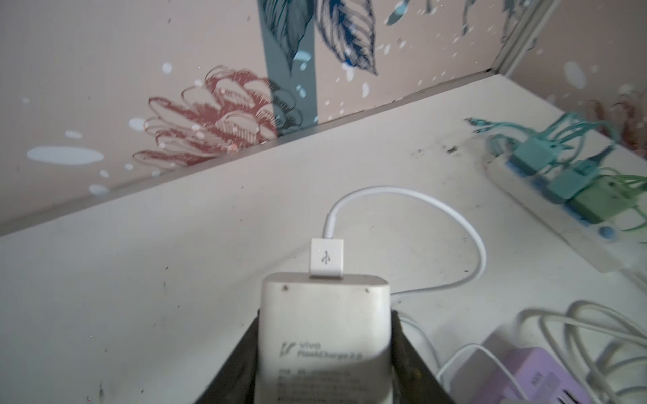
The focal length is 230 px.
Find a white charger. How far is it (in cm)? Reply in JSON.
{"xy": [324, 352], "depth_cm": 7.2}
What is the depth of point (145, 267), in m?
0.27
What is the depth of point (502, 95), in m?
0.53
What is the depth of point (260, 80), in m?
0.35
